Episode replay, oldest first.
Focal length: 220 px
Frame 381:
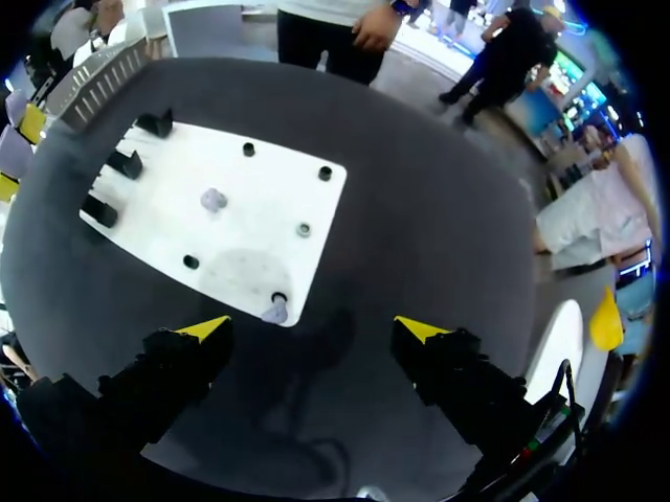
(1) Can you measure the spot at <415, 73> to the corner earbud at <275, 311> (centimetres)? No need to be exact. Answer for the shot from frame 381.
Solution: 232 cm
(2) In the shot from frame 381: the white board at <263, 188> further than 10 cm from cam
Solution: yes
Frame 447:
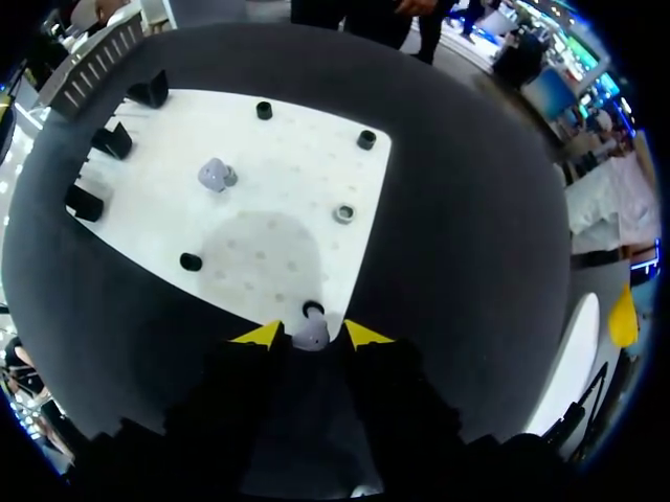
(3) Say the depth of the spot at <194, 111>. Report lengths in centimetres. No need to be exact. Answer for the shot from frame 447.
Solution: 14 cm
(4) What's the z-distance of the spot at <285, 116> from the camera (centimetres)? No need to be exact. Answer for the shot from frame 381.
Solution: 22 cm
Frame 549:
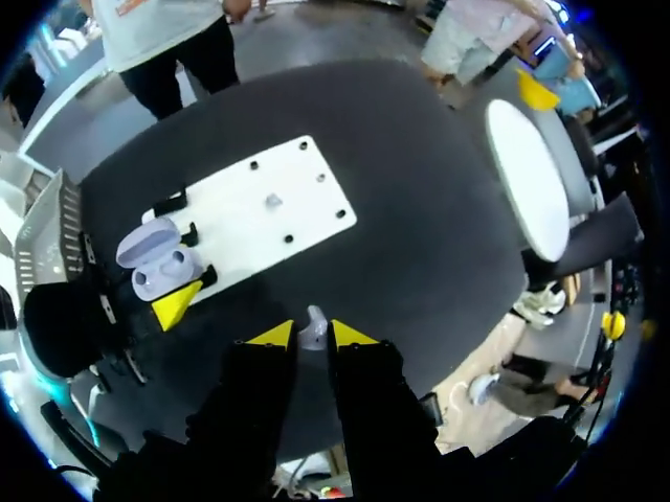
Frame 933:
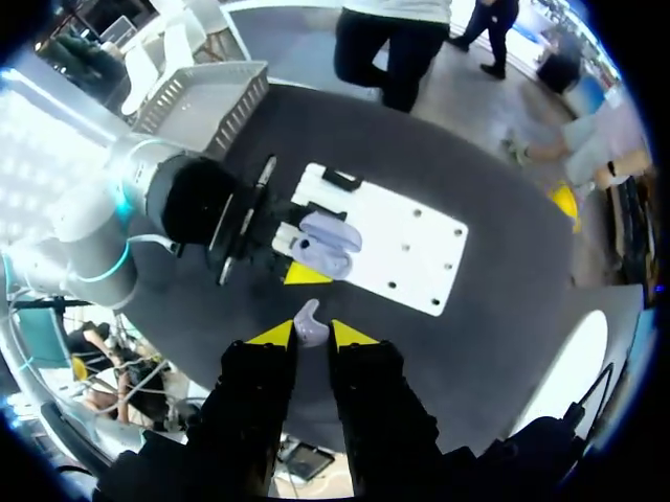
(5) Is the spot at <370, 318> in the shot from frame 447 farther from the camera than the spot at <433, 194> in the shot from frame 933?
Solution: no
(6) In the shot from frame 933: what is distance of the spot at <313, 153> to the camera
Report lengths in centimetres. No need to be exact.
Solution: 36 cm
